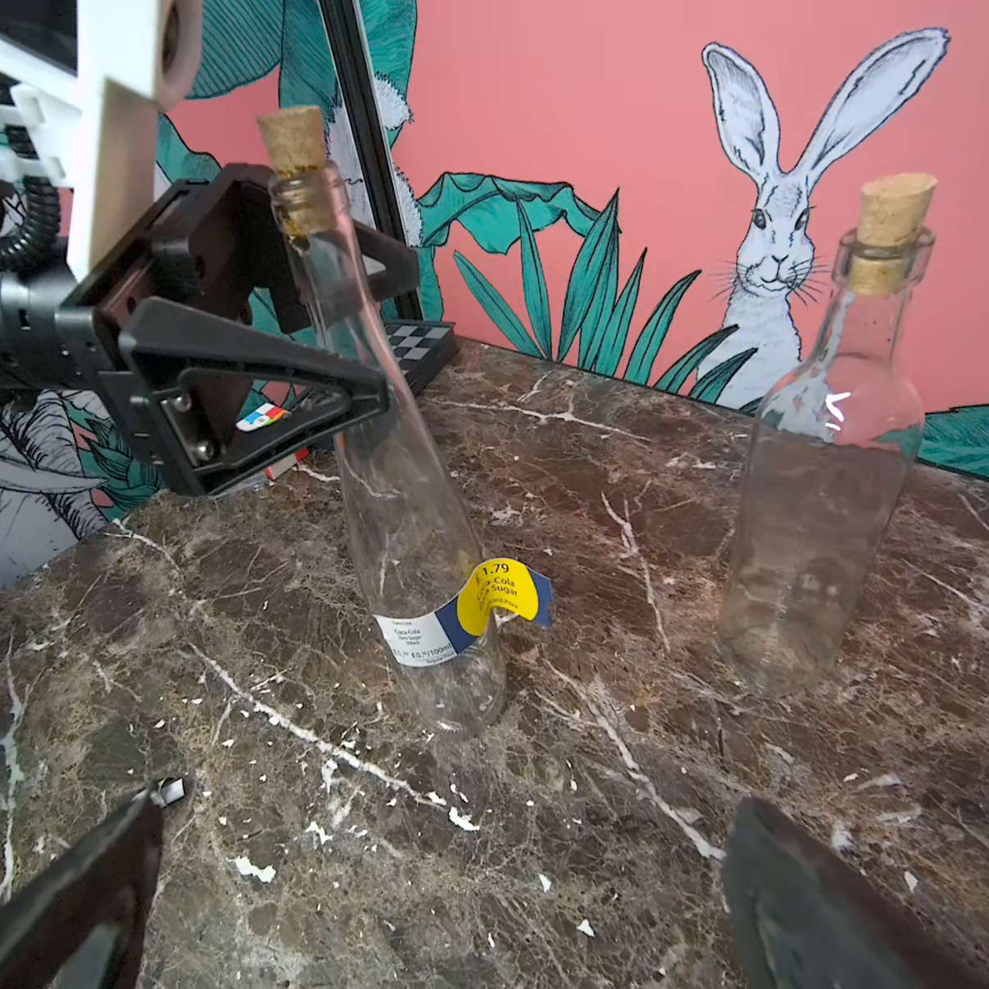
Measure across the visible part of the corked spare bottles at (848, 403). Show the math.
Physical size ≈ 26.8 cm
Edges: (746, 680), (932, 178)
Apparent size = √((932 - 746)² + (680 - 178)²) = 535 px
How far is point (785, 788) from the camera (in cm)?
31.9
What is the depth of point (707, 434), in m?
0.553
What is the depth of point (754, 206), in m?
0.496
